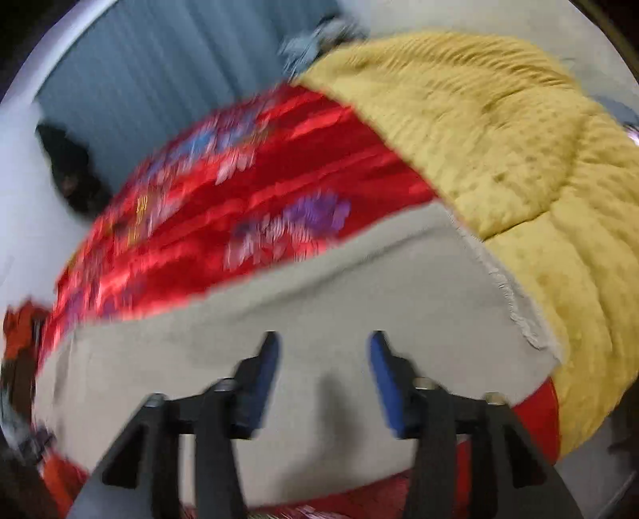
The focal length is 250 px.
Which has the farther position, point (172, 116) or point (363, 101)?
point (172, 116)

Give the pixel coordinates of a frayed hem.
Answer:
(515, 315)

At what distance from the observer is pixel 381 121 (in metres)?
0.296

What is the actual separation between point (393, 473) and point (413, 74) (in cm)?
60.1

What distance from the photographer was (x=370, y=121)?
12.18 inches

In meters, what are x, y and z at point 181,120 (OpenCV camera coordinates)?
(-1.346, -1.454, 1.709)

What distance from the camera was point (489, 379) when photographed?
0.319 ft

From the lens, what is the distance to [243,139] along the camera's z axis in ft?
1.487

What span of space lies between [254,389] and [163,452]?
0.127 ft

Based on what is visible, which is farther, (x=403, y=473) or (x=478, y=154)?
(x=478, y=154)

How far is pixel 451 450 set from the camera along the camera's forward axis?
4.3cm

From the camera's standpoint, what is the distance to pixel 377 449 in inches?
3.88

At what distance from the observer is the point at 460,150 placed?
0.619 feet

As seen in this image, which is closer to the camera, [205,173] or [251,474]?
[251,474]

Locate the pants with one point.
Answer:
[320,291]

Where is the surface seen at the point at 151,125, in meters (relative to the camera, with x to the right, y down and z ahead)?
(-1.660, -1.425, 1.605)

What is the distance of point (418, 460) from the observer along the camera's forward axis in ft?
0.143

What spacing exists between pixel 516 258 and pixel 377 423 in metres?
0.117

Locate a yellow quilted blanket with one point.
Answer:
(519, 160)

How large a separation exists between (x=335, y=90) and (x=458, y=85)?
32.8 centimetres
